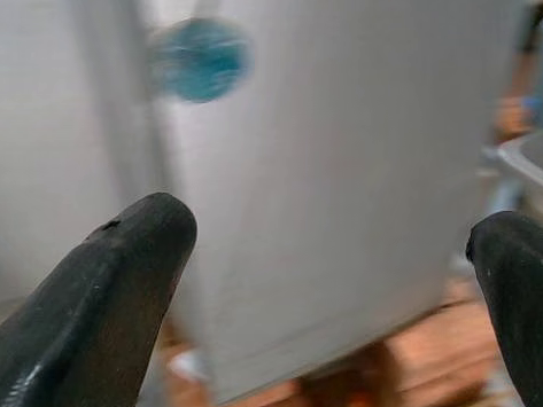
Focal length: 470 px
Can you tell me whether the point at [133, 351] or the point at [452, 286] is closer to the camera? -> The point at [133, 351].
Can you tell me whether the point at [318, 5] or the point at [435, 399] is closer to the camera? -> The point at [318, 5].
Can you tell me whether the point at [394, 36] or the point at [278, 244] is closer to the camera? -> The point at [394, 36].
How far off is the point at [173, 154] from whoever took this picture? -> Roughly 0.418 metres.
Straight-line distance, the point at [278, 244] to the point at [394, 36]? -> Roughly 0.253 metres.
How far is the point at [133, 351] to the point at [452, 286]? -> Roughly 0.874 metres.
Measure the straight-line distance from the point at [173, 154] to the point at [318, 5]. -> Roughly 0.182 metres.
